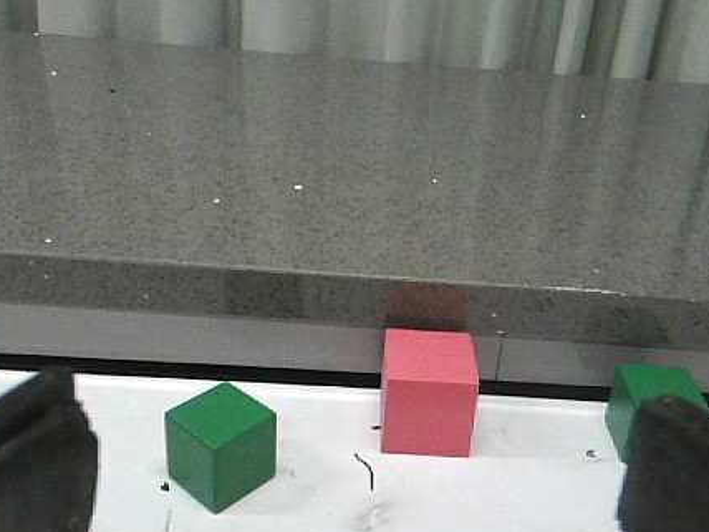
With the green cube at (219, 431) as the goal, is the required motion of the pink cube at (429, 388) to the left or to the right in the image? Left.
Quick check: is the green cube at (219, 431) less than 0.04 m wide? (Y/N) N.
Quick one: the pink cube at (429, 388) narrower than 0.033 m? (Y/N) N.
